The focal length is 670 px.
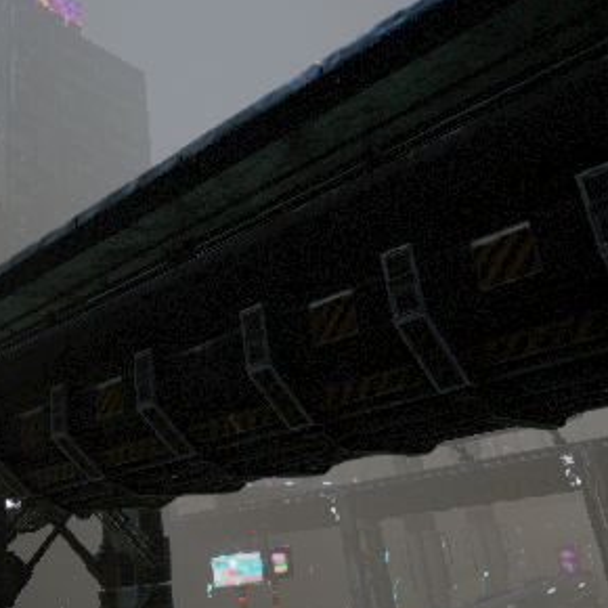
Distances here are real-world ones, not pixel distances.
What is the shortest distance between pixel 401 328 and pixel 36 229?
184 ft

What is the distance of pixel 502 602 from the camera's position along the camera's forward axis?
149ft

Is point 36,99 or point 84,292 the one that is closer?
point 84,292

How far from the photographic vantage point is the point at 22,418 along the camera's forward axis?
7.30 meters

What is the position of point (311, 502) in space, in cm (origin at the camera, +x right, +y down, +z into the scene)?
(28, 1164, 3993)

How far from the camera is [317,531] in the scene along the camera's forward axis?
57636 mm

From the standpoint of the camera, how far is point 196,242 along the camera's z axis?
246 inches

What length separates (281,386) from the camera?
17.3 ft

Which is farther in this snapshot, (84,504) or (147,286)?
(84,504)

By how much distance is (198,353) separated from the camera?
19.2 feet

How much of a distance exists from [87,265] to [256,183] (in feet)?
6.72

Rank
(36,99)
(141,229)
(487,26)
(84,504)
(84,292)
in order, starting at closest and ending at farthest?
(487,26), (141,229), (84,292), (84,504), (36,99)

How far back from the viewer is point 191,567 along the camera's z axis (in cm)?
4496

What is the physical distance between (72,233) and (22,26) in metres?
65.5

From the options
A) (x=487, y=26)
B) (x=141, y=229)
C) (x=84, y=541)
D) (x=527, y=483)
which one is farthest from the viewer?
(x=84, y=541)

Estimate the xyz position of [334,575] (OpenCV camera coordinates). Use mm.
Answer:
(2348, 22973, 57670)

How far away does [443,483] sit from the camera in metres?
35.7

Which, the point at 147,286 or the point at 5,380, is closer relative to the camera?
the point at 147,286

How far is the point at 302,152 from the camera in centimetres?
507

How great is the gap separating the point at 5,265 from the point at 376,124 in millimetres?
3589

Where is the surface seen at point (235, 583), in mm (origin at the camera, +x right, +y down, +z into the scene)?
(-3303, 13040, 31402)

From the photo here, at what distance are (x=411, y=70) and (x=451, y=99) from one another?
54 centimetres

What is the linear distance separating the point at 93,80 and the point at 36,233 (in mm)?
22995
